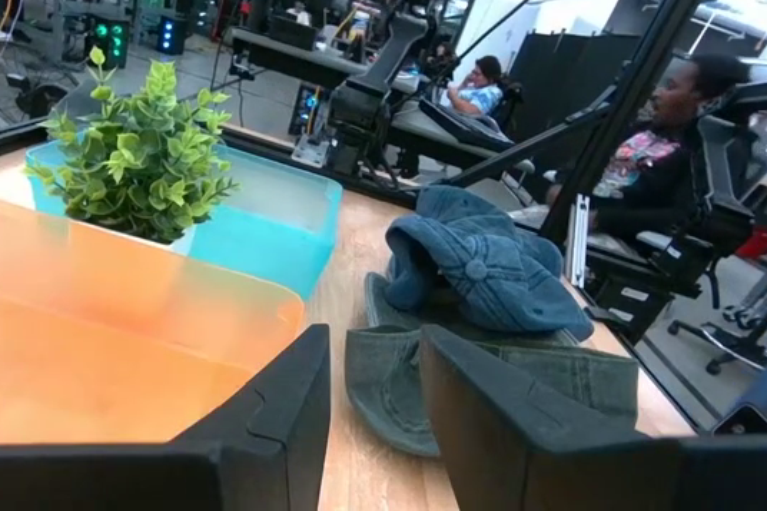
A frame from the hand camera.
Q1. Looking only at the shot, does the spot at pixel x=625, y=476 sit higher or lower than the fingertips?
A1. lower

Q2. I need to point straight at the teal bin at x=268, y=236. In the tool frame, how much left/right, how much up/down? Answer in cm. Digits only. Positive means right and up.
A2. (-5.6, -4.9)

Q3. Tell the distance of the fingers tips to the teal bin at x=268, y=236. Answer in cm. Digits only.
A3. 25.1

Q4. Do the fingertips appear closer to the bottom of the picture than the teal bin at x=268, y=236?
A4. yes

